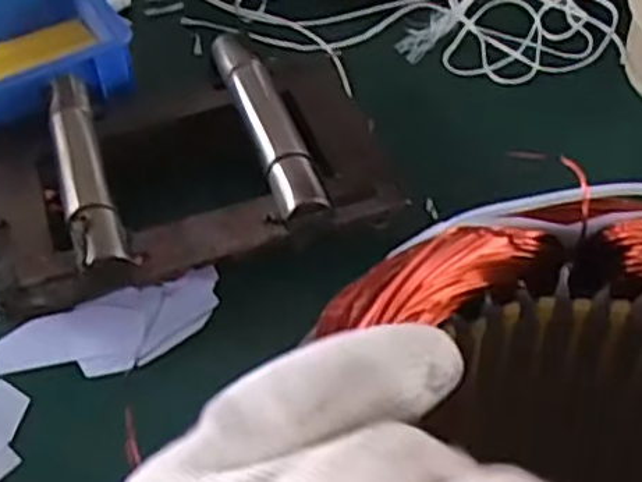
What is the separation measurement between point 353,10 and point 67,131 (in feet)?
0.740

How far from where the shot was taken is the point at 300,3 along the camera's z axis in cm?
56.7

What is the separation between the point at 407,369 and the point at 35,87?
0.359 metres

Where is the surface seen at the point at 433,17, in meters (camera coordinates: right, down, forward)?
(0.073, -0.144, 0.542)

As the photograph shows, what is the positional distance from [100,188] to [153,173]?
0.199 feet

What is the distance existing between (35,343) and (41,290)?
36mm

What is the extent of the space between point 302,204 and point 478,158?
0.102 meters

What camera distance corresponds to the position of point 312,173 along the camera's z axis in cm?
39.5

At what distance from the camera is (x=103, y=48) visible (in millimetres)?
465

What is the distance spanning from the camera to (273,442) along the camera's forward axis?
0.137 m

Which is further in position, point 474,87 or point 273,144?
point 474,87

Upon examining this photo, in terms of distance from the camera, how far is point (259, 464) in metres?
0.134

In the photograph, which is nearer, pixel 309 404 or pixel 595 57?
pixel 309 404

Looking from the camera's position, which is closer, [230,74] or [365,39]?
[230,74]

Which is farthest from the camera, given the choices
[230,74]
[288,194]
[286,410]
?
[230,74]

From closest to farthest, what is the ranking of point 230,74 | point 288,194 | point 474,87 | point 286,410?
point 286,410 → point 288,194 → point 230,74 → point 474,87

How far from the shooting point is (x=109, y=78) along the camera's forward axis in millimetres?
473

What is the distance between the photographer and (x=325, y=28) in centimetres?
54.5

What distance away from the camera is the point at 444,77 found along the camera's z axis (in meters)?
0.509

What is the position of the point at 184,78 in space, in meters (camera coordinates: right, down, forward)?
(-0.083, -0.099, 0.513)

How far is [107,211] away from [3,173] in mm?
83

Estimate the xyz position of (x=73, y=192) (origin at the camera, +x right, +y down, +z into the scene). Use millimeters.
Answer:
(-116, -22, 393)

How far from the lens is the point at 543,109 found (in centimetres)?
47.3
